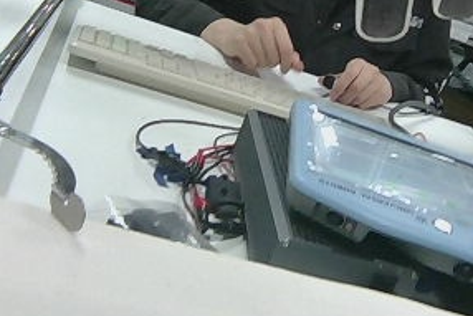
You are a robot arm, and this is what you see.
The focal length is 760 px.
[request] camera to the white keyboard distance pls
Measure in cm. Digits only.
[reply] 87.6
